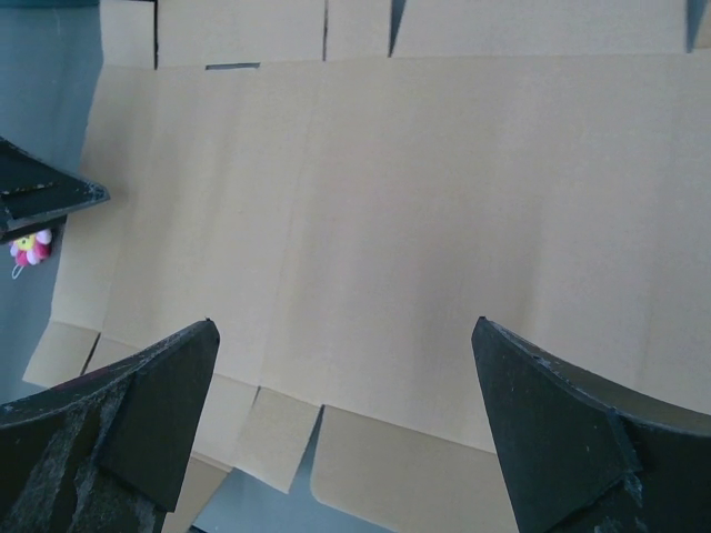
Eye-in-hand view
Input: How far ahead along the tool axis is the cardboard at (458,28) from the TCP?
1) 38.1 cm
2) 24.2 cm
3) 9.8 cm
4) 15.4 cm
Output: 2) 24.2 cm
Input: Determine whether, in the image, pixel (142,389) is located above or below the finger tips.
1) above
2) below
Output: 2) below
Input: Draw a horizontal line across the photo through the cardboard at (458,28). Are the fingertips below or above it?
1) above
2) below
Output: 2) below
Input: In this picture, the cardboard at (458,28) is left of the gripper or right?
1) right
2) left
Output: 1) right
